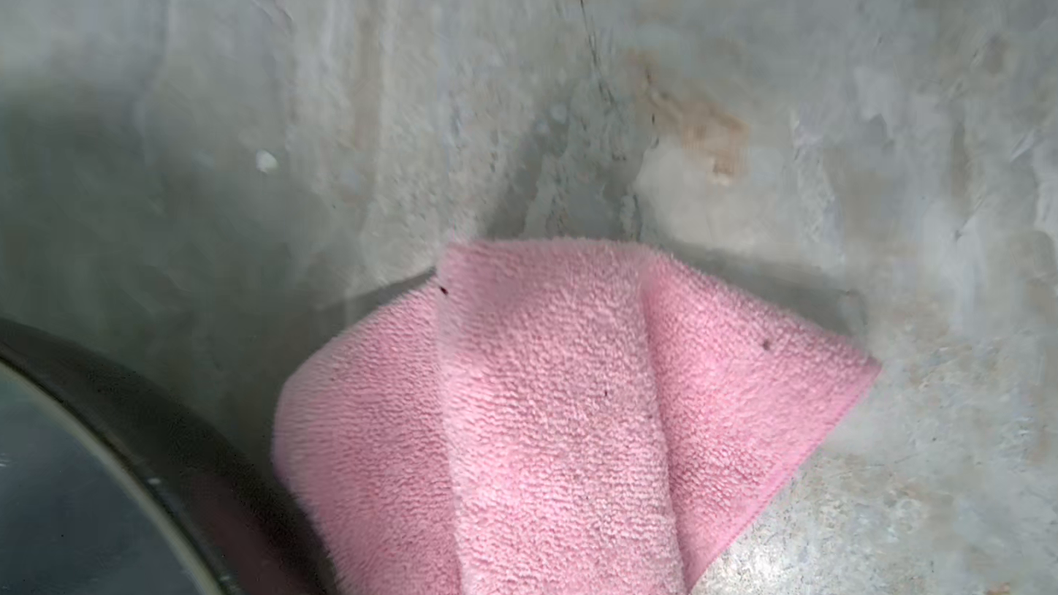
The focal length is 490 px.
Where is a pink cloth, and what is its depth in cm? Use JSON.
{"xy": [547, 409], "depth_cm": 14.3}
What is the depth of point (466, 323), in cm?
13.9
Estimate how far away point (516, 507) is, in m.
0.146
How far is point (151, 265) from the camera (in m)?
0.203
